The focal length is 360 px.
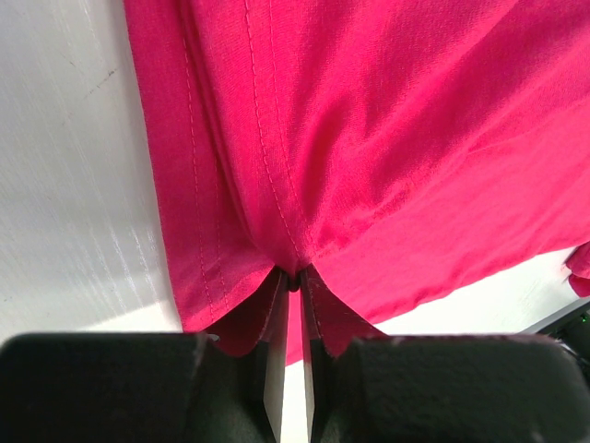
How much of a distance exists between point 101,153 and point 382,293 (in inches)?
7.07

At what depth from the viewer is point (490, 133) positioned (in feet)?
0.518

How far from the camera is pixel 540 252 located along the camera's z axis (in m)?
0.309

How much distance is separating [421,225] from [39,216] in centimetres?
16.8

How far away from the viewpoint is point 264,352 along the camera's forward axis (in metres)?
0.078

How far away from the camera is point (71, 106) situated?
0.281 feet

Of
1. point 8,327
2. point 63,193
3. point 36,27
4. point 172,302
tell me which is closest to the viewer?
point 36,27

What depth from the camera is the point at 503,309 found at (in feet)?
1.329

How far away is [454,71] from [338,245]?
0.080 meters

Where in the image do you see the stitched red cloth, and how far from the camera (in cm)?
[370, 138], 12.6 cm

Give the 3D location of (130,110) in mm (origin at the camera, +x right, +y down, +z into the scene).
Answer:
(-43, -30, 92)

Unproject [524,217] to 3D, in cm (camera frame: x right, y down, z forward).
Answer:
(15.4, -0.7, 24.3)

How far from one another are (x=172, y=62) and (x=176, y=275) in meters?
0.075

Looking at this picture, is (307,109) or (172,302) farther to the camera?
(172,302)

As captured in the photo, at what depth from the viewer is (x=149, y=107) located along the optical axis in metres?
0.092

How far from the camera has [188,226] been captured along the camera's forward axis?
121mm

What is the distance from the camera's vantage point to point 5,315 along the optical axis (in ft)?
0.376

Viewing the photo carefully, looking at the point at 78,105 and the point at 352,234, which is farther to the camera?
the point at 352,234
